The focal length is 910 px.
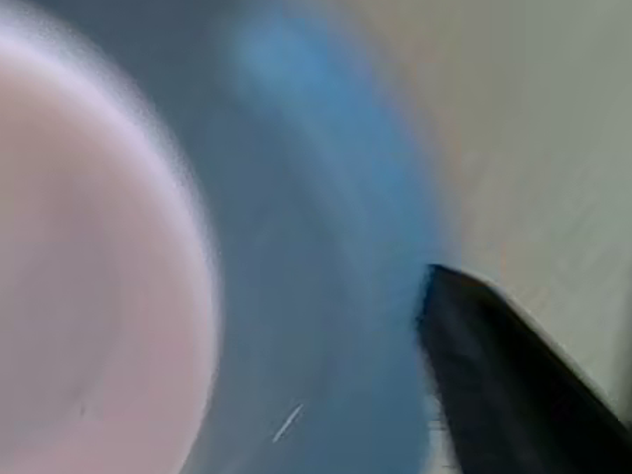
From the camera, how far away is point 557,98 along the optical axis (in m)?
0.268

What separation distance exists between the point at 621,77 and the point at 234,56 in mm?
111

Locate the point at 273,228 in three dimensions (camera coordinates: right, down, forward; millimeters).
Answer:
(-11, -2, 235)

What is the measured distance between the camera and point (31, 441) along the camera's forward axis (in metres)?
0.211

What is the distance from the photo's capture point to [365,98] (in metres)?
0.247

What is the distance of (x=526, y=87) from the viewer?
264 mm

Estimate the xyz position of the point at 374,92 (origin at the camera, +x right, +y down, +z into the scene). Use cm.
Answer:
(1.4, -3.7, 24.7)

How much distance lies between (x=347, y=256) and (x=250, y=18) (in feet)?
0.210

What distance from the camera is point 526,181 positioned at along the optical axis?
0.882 feet

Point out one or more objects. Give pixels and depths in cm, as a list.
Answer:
- grey-blue plate (313, 353): 24.1 cm

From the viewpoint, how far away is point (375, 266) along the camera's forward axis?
9.50 inches

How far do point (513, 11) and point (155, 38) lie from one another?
0.317ft

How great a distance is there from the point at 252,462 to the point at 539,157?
0.374 ft

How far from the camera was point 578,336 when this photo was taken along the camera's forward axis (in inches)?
11.15

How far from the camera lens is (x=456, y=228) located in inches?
10.36
